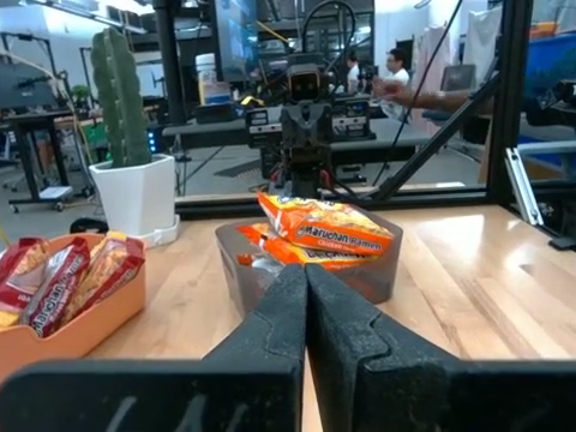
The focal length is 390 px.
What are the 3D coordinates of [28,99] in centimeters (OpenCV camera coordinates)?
(-256.5, -115.5, 369.9)

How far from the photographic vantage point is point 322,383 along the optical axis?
84mm

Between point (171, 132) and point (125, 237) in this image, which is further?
point (171, 132)

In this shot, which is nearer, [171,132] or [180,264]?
[180,264]

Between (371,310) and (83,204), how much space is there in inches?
169.13

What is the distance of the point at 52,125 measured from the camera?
12.531ft

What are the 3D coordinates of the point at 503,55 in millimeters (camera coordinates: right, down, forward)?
(365, -272, 673)

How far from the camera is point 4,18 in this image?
478.9 cm

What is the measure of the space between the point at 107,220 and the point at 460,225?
23.26 inches

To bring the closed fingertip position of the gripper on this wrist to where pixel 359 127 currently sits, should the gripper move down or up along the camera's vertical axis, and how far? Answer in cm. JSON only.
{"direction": "up", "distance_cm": 15.0}

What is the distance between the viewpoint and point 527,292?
449mm

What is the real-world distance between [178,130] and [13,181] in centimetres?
465.4

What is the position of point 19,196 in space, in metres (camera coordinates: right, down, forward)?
(-2.952, -0.218, 4.115)

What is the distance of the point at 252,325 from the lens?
6.9 cm

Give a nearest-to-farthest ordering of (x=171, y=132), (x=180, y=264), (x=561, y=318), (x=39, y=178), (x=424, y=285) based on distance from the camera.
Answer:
(x=561, y=318), (x=424, y=285), (x=180, y=264), (x=171, y=132), (x=39, y=178)

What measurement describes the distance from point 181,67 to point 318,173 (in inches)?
25.63

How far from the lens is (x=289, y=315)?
0.243 ft

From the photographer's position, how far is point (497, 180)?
2.405 feet

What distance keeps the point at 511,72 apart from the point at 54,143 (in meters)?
4.306

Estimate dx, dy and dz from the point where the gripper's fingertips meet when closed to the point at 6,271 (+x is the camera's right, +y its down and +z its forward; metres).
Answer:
(-0.246, 0.028, 0.209)

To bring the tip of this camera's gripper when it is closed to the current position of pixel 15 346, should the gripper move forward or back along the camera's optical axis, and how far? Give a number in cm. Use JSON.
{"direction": "forward", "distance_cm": 19.2}

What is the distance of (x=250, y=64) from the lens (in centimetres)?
125.2

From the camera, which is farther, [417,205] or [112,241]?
[417,205]

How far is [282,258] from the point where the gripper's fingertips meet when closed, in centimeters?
29.4

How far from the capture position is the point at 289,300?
0.082 m

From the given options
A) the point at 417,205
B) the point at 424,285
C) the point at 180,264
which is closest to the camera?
the point at 424,285

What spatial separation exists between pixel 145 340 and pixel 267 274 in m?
0.150
